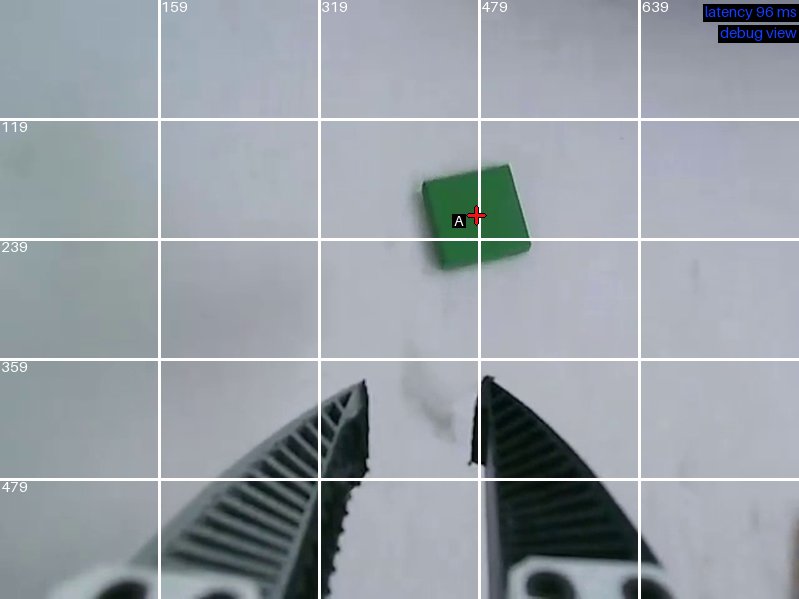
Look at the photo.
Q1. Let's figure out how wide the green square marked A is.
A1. Around 3.7cm

